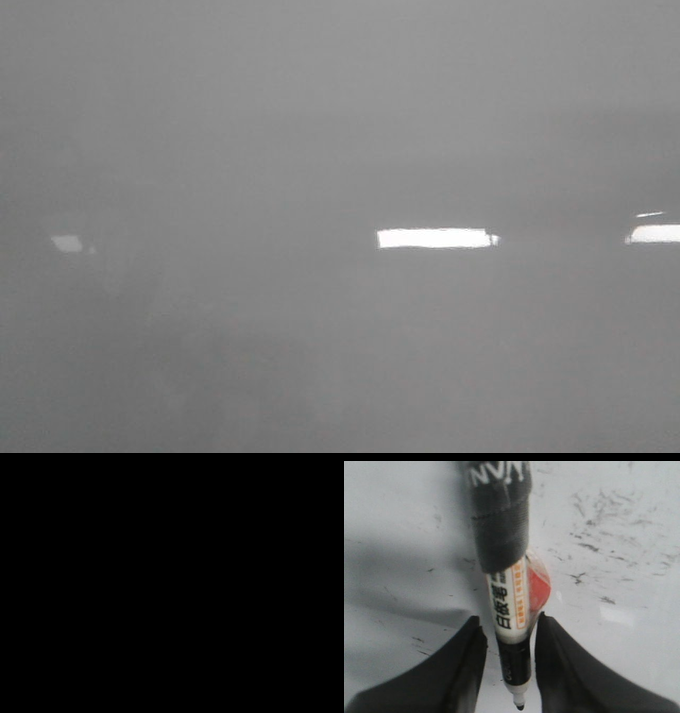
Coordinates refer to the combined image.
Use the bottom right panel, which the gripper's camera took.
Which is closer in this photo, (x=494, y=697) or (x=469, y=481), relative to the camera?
(x=469, y=481)

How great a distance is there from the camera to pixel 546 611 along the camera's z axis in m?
0.13

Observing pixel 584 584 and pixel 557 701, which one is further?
pixel 584 584

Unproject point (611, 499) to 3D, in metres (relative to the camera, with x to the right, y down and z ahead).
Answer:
(0.037, -0.028, 0.097)

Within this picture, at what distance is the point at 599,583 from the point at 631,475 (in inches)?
1.84

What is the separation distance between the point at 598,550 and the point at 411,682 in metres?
0.08

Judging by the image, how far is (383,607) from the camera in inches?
5.66

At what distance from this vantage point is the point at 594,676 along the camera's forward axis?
74mm

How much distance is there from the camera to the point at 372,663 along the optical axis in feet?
0.57

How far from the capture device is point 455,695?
0.07 m

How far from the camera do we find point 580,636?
0.14 metres

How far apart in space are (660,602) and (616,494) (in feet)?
0.18

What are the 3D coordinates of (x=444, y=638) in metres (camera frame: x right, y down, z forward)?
(-0.040, 0.037, 0.152)

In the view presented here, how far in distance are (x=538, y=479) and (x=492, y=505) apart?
0.097 ft

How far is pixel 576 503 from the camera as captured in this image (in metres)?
0.10

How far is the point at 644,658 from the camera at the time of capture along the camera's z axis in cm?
13.9

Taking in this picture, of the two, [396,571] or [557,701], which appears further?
[396,571]
